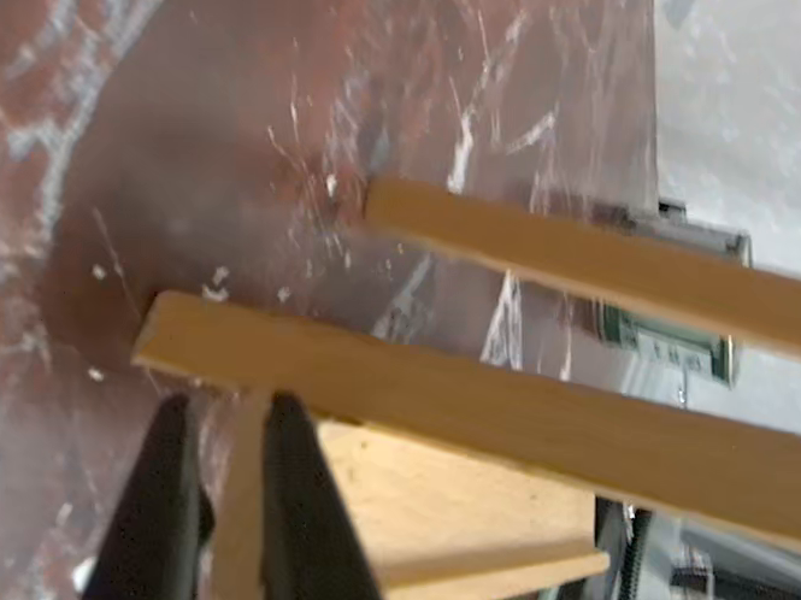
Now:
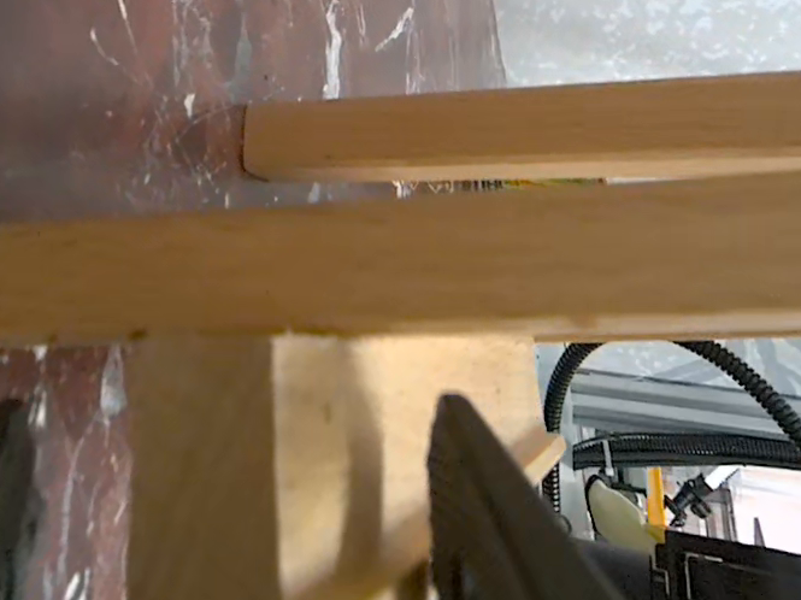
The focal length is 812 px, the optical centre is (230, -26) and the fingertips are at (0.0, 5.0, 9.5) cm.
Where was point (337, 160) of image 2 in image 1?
[420, 230]
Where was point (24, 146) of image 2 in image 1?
[215, 202]
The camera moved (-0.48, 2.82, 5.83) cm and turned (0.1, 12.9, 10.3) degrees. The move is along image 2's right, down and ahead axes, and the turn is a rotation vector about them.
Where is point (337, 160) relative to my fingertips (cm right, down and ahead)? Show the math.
In image 1: (420, 230)
Lens distortion: small, but non-square pixels can throw off triangulation
Depth ≈ 16.9 cm
Right of the camera ≈ 2.2 cm
Down from the camera ≈ 3.6 cm
From the fingertips = (right, down, depth) - fingertips = (2.2, 3.6, 16.9) - (0.0, 5.0, 9.5) = (2.2, -1.4, 7.4) cm
Between the fingers? no
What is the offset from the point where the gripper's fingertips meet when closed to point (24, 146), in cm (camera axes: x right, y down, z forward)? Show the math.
In image 1: (215, 202)
Lens distortion: small, but non-square pixels can throw off triangulation
Depth ≈ 11.8 cm
Right of the camera ≈ -3.0 cm
Down from the camera ≈ 2.3 cm
From the fingertips = (right, down, depth) - fingertips = (-3.0, 2.3, 11.8) - (0.0, 5.0, 9.5) = (-3.0, -2.7, 2.3) cm
Between the fingers? no
